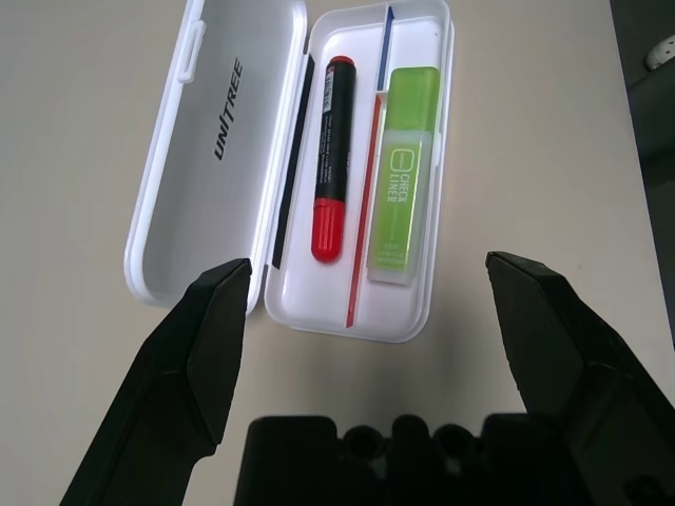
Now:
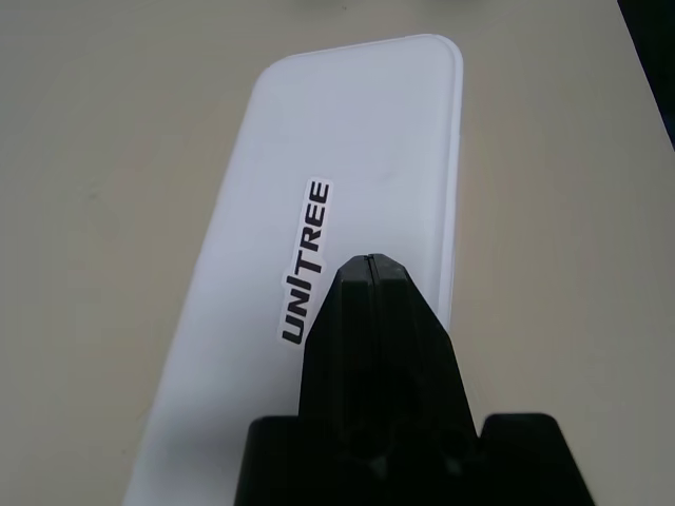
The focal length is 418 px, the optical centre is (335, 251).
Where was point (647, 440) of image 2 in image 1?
[559, 232]
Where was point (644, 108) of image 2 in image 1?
[590, 17]
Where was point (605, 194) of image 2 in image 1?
[553, 86]
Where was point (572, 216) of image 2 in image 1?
[528, 104]
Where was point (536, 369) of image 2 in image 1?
[497, 201]
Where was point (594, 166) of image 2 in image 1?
[547, 67]
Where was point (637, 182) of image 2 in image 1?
[576, 75]
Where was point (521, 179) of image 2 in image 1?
[495, 83]
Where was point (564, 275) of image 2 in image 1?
[519, 144]
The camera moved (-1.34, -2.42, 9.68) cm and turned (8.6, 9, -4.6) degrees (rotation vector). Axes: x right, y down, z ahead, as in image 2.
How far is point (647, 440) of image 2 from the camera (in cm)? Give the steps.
In image 1: (559, 232)
Lens distortion: small
Corrected for the turn = (559, 232) rotated by (-8.6, -9, 4.6) degrees = (480, 309)
Disparity in x = 480 - 647 = -167 px
Pixels from centre = 480 - 335 = 145 px
Depth = (focal length * move right - pixels from centre * move ahead) / disparity = (418 * (-1.34) - 145 * 9.68) / (-167) = (-560.12 - 1403.6) / (-167) = -1963.72 / (-167) = 11.8 cm
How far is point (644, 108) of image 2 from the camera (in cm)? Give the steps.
In image 1: (590, 17)
Lens distortion: small
Corrected for the turn = (590, 17) rotated by (-8.6, -9, 4.6) degrees = (508, 123)
Disparity in x = 508 - 644 = -136 px
Pixels from centre = 508 - 335 = 173 px
Depth = (focal length * move right - pixels from centre * move ahead) / disparity = (418 * (-1.34) - 173 * 9.68) / (-136) = (-560.12 - 1674.64) / (-136) = -2234.76 / (-136) = 16.4 cm
